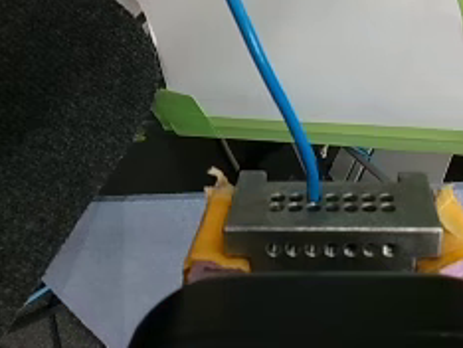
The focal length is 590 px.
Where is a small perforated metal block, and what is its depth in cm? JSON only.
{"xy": [369, 228], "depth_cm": 10.7}
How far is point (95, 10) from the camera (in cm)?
43.7
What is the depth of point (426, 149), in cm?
39.4
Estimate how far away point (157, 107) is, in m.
0.510
